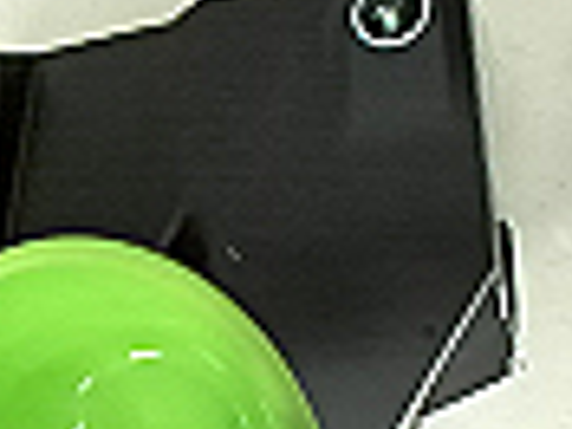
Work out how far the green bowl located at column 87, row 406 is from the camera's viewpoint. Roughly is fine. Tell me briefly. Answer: Measured from the camera, the green bowl located at column 87, row 406 is 165 millimetres away.
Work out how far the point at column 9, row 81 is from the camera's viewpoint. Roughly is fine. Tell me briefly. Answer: Measured from the camera, the point at column 9, row 81 is 555 millimetres away.
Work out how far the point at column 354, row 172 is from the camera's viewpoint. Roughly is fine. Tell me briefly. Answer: Measured from the camera, the point at column 354, row 172 is 434 millimetres away.
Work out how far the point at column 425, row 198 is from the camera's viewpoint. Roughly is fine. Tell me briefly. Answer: Measured from the camera, the point at column 425, row 198 is 420 millimetres away.
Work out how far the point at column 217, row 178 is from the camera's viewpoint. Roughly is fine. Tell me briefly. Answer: Measured from the camera, the point at column 217, row 178 is 453 millimetres away.
